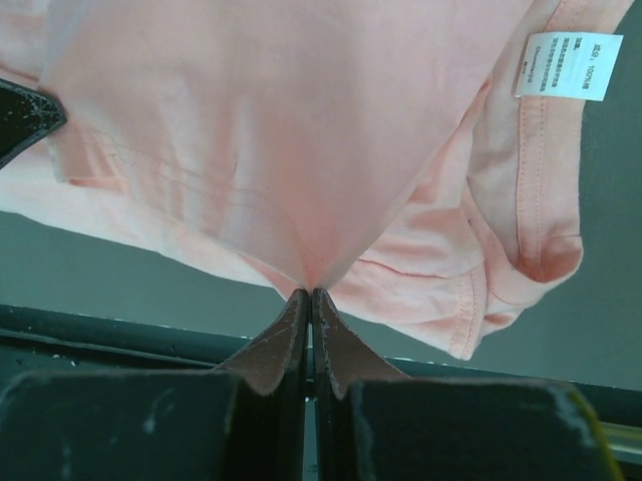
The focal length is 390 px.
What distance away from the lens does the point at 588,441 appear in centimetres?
3.1

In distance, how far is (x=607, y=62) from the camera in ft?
0.50

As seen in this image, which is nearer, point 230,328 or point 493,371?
point 493,371

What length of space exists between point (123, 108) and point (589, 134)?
0.22 m

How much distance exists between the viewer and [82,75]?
184 millimetres

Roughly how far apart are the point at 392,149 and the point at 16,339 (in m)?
0.34

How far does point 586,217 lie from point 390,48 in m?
0.13

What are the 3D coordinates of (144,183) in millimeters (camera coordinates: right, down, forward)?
(-90, -31, 201)

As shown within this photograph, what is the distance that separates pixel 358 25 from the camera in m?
0.17

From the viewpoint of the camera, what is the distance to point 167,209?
0.21 m

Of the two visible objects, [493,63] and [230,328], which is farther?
[230,328]

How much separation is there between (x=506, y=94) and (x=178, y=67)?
0.15 meters

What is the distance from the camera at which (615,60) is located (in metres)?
0.15

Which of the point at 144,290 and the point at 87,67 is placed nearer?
the point at 87,67

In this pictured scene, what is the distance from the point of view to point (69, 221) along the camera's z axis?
0.25 m

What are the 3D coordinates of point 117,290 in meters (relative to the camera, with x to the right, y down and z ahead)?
(-0.142, 0.032, 0.273)

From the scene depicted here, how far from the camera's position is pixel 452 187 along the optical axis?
17.9 centimetres

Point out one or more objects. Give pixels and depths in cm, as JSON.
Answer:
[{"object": "small white label", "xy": [569, 66], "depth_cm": 15.7}]
